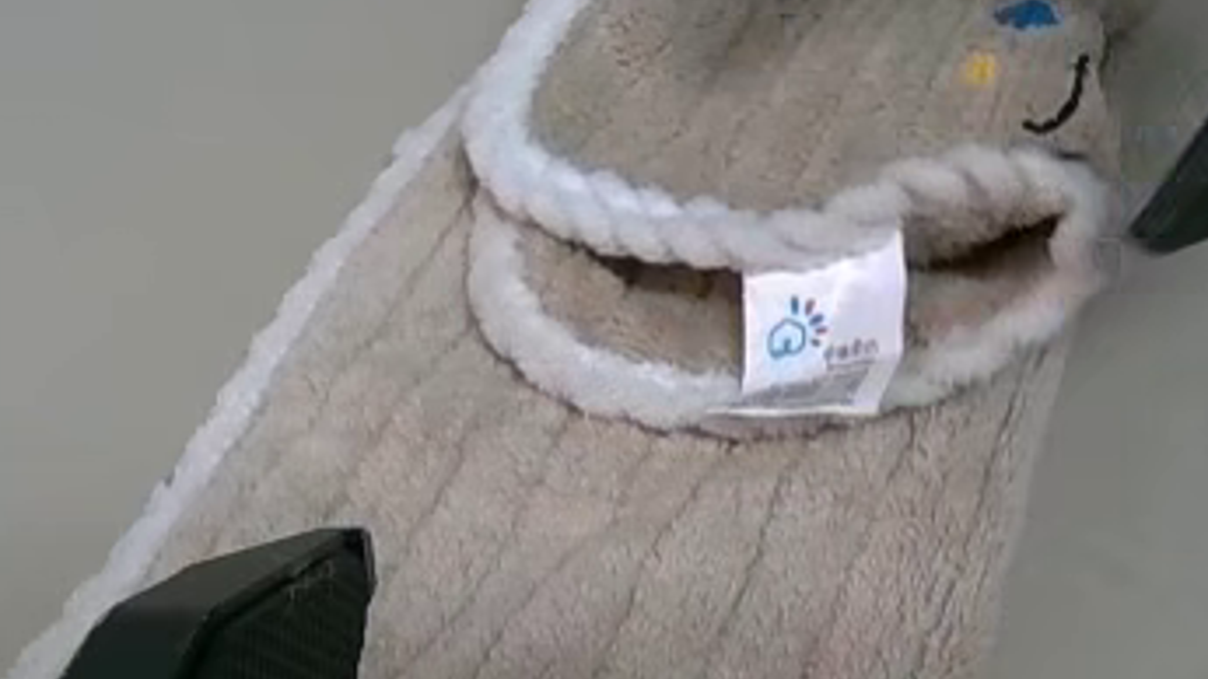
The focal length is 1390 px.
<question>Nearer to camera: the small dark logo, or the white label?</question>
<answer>the white label</answer>
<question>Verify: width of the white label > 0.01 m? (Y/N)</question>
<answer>Y</answer>
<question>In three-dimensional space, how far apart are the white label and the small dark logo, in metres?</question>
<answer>0.073 m</answer>
